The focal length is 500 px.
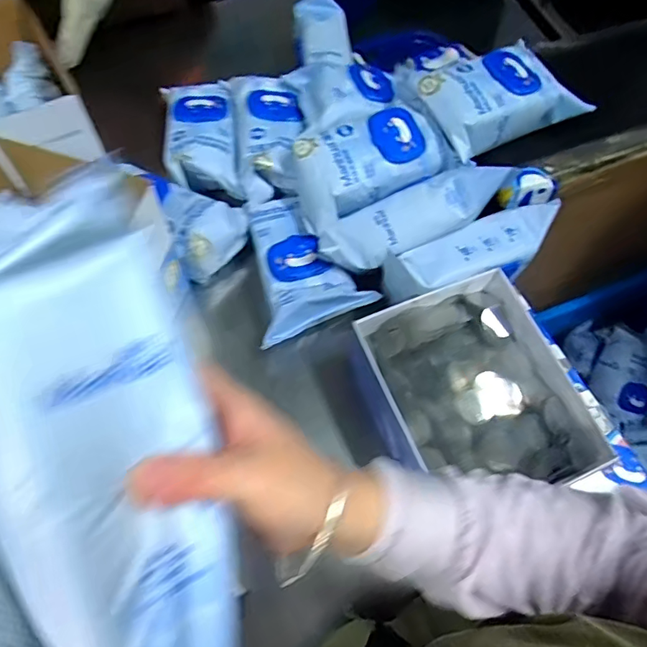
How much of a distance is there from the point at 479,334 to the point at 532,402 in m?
0.10

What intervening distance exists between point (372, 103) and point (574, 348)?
78.0 cm

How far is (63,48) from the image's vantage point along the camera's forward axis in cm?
64.1

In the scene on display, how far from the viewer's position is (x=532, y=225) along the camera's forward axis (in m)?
0.63

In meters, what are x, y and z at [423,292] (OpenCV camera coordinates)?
(0.117, -0.036, 0.583)

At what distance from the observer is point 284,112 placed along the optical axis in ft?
2.30

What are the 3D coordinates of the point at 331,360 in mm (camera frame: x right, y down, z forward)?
(11, 49, 657)

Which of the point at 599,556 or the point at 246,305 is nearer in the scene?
the point at 599,556

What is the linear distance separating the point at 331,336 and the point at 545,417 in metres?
0.30

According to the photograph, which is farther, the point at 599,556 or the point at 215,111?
the point at 215,111

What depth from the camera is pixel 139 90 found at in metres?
0.96

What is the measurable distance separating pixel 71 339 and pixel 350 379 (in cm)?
34.8

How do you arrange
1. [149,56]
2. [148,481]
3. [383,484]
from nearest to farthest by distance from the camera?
1. [148,481]
2. [383,484]
3. [149,56]

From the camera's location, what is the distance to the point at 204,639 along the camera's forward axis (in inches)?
8.00

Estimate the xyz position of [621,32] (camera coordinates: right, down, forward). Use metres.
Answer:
(0.576, -0.563, 0.958)

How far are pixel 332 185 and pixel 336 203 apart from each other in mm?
33

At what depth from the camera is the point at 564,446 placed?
0.53 m

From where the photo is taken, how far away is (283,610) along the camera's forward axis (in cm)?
53.4

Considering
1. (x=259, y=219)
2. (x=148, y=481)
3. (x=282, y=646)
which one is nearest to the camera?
(x=148, y=481)

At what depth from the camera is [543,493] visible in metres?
0.30

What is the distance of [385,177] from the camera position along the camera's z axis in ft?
2.04

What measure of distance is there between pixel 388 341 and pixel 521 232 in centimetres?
22.4

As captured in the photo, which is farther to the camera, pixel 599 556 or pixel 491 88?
pixel 491 88
